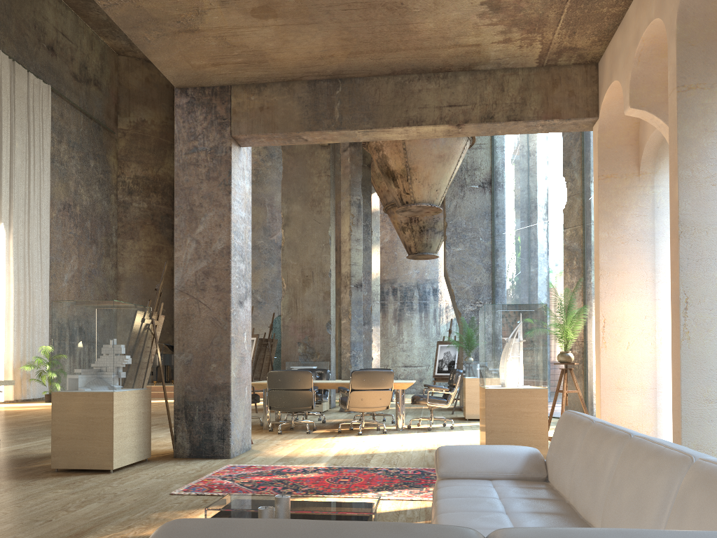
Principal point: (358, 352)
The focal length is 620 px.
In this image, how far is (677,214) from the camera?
13.2 ft

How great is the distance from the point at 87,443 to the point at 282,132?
3566 mm

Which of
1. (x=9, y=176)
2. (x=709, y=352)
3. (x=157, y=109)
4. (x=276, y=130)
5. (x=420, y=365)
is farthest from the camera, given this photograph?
(x=157, y=109)

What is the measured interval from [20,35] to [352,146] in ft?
33.9

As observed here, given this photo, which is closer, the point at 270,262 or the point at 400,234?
the point at 400,234

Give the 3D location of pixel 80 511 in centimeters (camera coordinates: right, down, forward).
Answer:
(-183, 105, 405)

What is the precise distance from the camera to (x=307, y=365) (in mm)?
39700

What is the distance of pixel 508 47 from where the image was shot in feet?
18.5

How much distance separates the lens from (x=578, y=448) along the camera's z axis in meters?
2.74

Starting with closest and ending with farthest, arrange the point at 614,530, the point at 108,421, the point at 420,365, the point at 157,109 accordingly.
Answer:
the point at 614,530
the point at 108,421
the point at 420,365
the point at 157,109

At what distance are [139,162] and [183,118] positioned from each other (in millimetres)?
16519

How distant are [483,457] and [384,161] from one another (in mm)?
8254

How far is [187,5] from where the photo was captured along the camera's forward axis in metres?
4.94

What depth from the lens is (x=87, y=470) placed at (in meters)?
5.63

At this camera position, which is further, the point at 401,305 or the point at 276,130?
the point at 401,305

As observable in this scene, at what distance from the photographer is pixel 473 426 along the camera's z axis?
9378 mm

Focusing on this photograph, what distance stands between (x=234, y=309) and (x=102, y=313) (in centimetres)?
4000

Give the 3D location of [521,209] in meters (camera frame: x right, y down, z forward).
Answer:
(12.12, -10.60, 45.81)

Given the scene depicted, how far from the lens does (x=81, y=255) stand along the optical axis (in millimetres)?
18815

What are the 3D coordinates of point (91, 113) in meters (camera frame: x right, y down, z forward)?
(-8.43, -7.52, 19.41)

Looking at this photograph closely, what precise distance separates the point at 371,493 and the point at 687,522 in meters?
3.19

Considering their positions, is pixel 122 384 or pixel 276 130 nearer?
pixel 276 130

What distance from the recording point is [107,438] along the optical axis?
216 inches
